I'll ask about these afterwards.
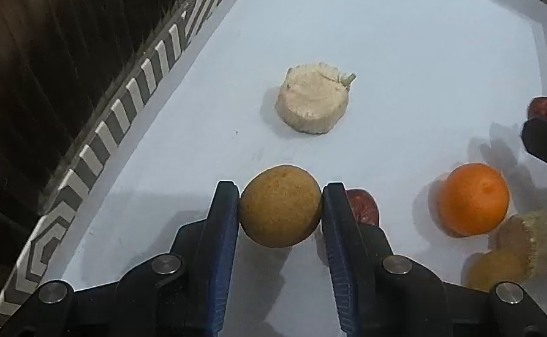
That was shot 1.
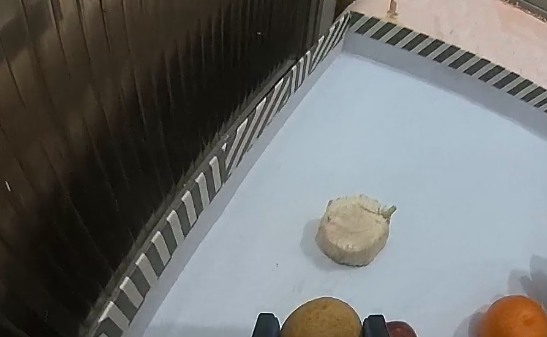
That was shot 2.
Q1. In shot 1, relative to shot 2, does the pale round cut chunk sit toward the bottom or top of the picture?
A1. Top.

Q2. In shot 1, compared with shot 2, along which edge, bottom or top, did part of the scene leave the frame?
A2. Top.

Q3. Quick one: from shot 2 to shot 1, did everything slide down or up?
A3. Up.

